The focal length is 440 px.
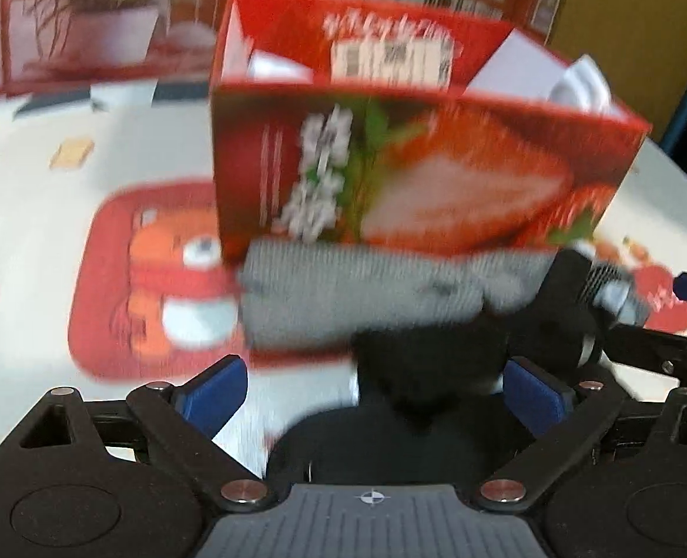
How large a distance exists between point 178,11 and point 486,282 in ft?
1.796

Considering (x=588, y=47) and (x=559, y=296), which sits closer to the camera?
(x=559, y=296)

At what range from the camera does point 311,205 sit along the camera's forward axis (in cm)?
24.9

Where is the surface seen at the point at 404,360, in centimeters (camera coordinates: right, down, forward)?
(2.8, 3.7, 19.7)

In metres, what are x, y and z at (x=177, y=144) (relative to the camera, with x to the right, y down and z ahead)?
(-0.151, -0.119, 0.362)

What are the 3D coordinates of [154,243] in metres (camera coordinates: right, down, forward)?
(-0.129, -0.023, 0.278)

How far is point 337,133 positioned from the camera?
21.5cm

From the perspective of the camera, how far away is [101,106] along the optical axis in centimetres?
40.2

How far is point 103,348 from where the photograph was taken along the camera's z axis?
0.720ft

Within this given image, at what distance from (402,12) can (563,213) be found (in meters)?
0.242

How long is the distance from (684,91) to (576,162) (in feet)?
1.851

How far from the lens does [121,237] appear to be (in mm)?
278

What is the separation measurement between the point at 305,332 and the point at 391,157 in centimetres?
10.6

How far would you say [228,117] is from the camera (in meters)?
0.197

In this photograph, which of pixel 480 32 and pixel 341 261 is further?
pixel 480 32

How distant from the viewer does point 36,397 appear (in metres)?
0.189

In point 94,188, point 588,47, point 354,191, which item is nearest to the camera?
point 354,191

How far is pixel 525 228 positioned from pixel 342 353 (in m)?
0.163

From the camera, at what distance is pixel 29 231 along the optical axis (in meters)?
0.268

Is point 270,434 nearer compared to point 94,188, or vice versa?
point 270,434

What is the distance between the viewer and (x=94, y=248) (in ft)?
0.876

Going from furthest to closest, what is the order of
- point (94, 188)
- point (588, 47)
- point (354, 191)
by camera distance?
point (588, 47) > point (94, 188) > point (354, 191)

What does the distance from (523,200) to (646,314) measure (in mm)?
121
